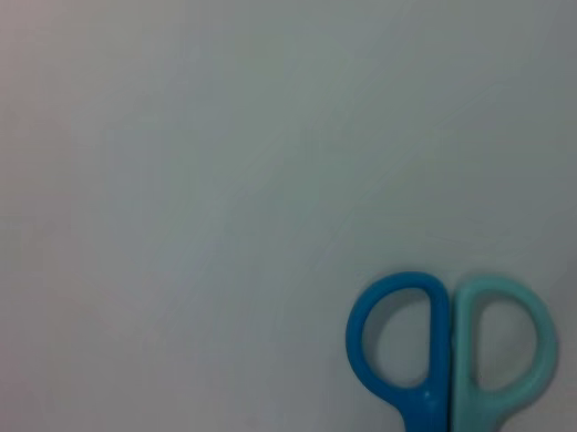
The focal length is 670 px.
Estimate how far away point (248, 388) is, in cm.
18.4
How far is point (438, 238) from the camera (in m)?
0.18
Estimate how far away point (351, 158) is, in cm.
18.2
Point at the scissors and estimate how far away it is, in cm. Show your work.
Pixel: (478, 410)
Opposite edges: (349, 360), (556, 360)
Size in pixels = 556 - 349 = 207 px
Actual size ≈ 5.3 cm
Depth = focal length * actual size / size in pixels = 670 * 5.3 / 207 = 17.2 cm
